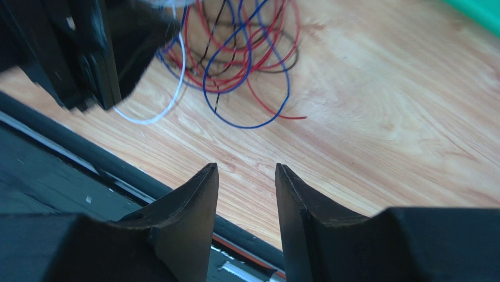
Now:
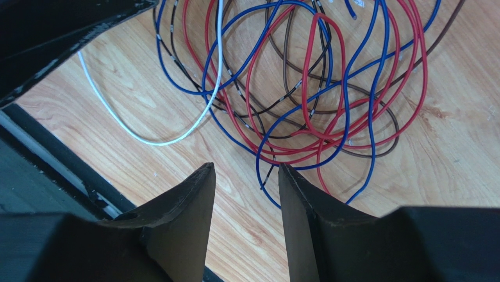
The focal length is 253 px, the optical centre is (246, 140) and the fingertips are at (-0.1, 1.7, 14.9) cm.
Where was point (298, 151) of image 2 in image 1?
[231, 80]
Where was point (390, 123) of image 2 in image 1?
[291, 44]
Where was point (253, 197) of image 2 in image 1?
[217, 131]
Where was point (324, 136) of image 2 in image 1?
[246, 65]
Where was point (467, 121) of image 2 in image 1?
[339, 27]
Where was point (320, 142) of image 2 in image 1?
[244, 69]
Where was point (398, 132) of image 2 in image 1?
[295, 47]
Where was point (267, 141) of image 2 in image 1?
[209, 78]
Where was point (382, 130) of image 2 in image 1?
[287, 50]
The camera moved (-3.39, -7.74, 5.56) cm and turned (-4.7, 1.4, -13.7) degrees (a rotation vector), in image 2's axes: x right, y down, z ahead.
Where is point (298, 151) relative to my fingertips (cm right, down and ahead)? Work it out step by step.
Same point in image 1: (231, 80)
Lens distortion: small
With the camera's turn undone = (231, 80) rotated by (4.7, -1.4, 13.7) degrees = (242, 55)
Disparity in y = 55 - 151 = -96 px
Pixels from centre = 55 - 140 = -85 px
Depth = (focal length * move down - pixels from centre * move ahead) / disparity = (253 * (-7.74) - (-85) * 5.56) / (-96) = (-1958.22 - (-472.6)) / (-96) = -1485.62 / (-96) = 15.5 cm
Right of the camera = (x - centre x) * depth / focal length = (298 - 246) * 15.5 / 253 = 3.2 cm
Down from the camera = (y - centre y) * depth / focal length = (151 - 140) * 15.5 / 253 = 0.7 cm
From the fingertips = (right, down, depth) - fingertips = (3.2, 0.7, 15.5) - (-0.1, 1.7, 14.9) = (3.3, -1.0, 0.6) cm
Is that point where the fingertips would close? maybe
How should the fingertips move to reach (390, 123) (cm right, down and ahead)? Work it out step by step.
Same point in image 1: (291, 44)
Lens distortion: small
With the camera's turn undone = (291, 44) rotated by (4.7, -1.4, 13.7) degrees = (311, 33)
Disparity in y = 33 - 123 = -90 px
Pixels from centre = 33 - 140 = -107 px
Depth = (focal length * move down - pixels from centre * move ahead) / disparity = (253 * (-7.74) - (-107) * 5.56) / (-90) = (-1958.22 - (-594.92)) / (-90) = -1363.3 / (-90) = 15.1 cm
Right of the camera = (x - centre x) * depth / focal length = (390 - 246) * 15.1 / 253 = 8.6 cm
Down from the camera = (y - centre y) * depth / focal length = (123 - 140) * 15.1 / 253 = -1.0 cm
From the fingertips = (right, down, depth) - fingertips = (8.6, -1.0, 15.1) - (-0.1, 1.7, 14.9) = (8.7, -2.7, 0.2) cm
Is that point where the fingertips would close? no
